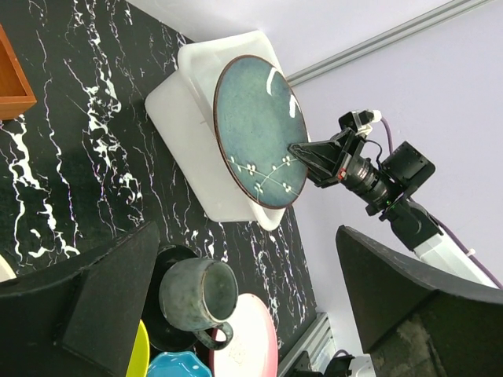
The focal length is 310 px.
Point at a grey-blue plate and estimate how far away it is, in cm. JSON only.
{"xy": [257, 114], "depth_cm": 44.0}
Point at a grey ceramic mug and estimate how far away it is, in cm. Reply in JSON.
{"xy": [198, 290], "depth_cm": 37.4}
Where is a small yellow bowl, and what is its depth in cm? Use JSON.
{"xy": [140, 355], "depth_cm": 32.8}
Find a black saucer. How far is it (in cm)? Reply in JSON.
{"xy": [167, 338], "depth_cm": 40.6}
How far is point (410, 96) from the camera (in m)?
0.816
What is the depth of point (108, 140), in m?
0.420
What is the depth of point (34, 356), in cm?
6.5
